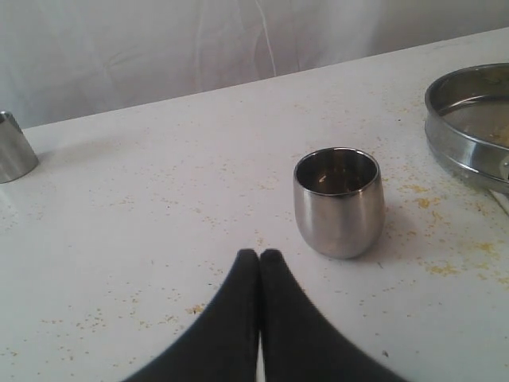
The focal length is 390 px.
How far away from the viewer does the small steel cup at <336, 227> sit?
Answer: ~29.5 centimeters.
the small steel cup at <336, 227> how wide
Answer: ~6.8 centimeters.
